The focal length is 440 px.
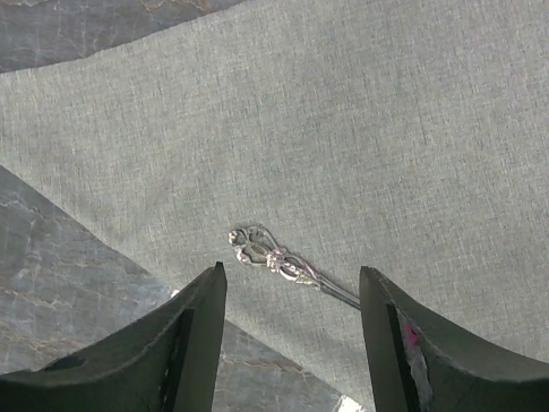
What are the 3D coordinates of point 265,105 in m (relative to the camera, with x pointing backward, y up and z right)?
(-0.287, 0.064, -0.005)

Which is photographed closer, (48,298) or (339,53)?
(339,53)

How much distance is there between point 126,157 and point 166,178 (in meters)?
0.033

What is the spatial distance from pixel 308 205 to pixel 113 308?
5.90 inches

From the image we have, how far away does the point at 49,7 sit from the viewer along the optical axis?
32.0cm

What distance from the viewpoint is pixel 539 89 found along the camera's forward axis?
0.255 meters

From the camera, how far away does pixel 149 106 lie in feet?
0.995

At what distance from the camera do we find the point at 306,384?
27.7 cm

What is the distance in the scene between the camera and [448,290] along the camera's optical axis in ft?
0.859

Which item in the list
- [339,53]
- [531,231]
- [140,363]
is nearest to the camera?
[140,363]

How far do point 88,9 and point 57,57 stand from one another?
0.131 feet

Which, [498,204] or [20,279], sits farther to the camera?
[20,279]

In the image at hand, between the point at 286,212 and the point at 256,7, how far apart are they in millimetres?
135

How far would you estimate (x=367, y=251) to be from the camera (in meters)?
0.272

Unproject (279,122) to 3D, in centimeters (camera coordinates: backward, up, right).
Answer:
(-28.5, 5.3, 0.3)

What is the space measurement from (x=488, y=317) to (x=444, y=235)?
0.182 feet

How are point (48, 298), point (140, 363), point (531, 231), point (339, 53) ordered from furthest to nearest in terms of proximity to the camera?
point (48, 298), point (339, 53), point (531, 231), point (140, 363)

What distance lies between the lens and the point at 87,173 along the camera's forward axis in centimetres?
31.0

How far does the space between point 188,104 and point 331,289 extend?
152mm

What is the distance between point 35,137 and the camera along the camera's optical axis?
319 millimetres

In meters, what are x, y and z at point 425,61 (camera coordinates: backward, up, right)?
(-0.269, 0.089, 0.093)

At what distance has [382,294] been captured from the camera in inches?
4.46
